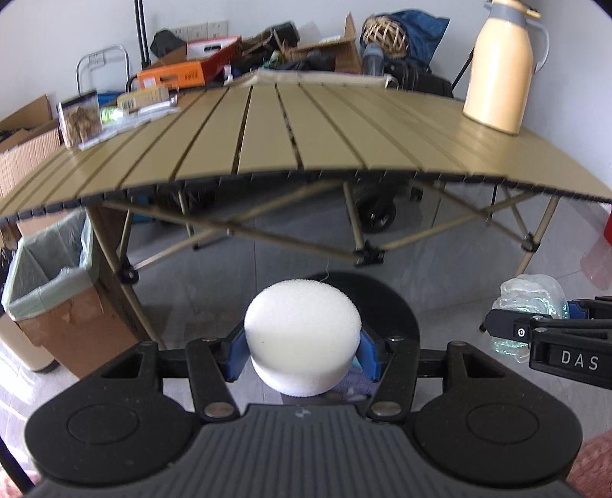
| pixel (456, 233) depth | 100.2cm |
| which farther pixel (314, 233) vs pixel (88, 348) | Pixel (314, 233) |
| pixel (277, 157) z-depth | 26.3cm |
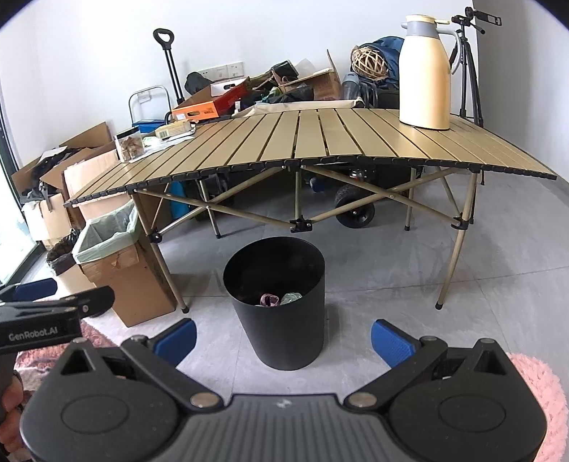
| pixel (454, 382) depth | 5.2cm |
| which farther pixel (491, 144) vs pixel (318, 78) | Pixel (318, 78) |
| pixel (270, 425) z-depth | 4.4cm |
